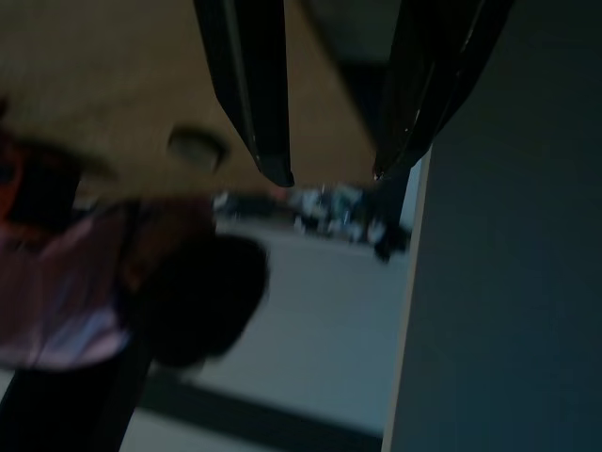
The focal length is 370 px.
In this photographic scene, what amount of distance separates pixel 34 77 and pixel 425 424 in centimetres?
46.2

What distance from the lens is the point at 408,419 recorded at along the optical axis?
34.5cm

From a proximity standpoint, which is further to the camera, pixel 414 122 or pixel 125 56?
pixel 125 56

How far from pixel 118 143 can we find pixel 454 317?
1.301 ft

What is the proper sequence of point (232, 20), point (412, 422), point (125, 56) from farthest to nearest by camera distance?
point (412, 422) > point (125, 56) > point (232, 20)

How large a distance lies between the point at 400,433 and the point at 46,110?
18.07 inches

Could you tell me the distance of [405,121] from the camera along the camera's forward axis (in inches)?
3.19

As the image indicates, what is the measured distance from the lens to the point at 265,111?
0.074 meters

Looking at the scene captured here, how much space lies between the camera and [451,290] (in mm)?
387

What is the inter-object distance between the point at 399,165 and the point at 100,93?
324mm

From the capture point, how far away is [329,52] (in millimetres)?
228

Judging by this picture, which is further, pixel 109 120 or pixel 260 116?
pixel 109 120

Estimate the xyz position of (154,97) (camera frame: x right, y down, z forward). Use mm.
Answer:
(-127, -112, 315)

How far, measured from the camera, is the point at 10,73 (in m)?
0.325

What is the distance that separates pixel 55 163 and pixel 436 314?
466 mm

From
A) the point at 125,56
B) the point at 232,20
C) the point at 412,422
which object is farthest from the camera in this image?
the point at 412,422

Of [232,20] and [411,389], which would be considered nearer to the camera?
[232,20]

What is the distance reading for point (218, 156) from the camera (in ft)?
1.256

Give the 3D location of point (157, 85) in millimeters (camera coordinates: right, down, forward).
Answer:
(-118, -116, 298)

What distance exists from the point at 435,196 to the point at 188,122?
0.891ft

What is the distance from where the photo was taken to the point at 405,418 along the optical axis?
346 mm

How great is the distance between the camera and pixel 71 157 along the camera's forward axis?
46.2cm

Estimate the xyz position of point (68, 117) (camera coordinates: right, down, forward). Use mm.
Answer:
(-238, -114, 375)
